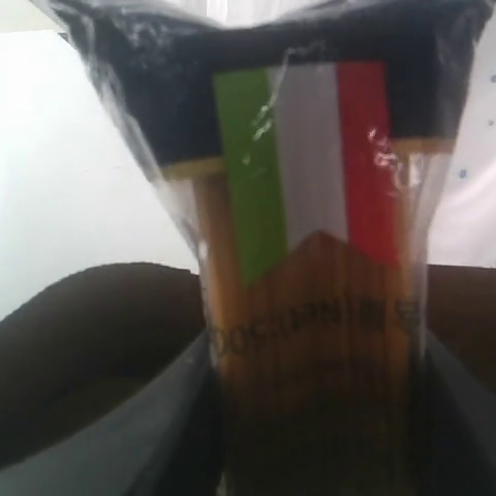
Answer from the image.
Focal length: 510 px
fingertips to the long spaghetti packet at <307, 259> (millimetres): 45
